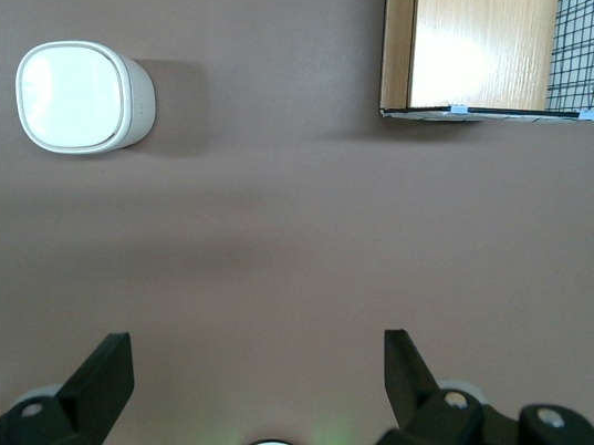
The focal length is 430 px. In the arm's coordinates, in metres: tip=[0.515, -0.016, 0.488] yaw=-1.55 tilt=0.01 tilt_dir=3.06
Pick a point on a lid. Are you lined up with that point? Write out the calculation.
Lid: pixel (69, 88)
Where the gripper would land: (284, 169)
Gap right in the picture ≈ -0.246 m
Gap up in the picture ≈ 0.117 m
Picture right, in the arm's axes = (cos(yaw), sin(yaw)) = (cos(-1.55), sin(-1.55)) = (0.021, -1.000)
Picture up, in the arm's axes = (-sin(yaw), cos(yaw)) = (1.000, 0.021)
Move = gap right * picture right + gap up * picture up = -0.246 * (0.021, -1.000) + 0.117 * (1.000, 0.021) = (0.112, 0.248) m
New position = tip + move = (0.515, -0.016) + (0.112, 0.248) = (0.627, 0.232) m
Distance to move = sqrt(0.112^2 + 0.248^2) = 0.272 m
Lined up (within 0.02 m)? 0.272 >= 0.02, so no
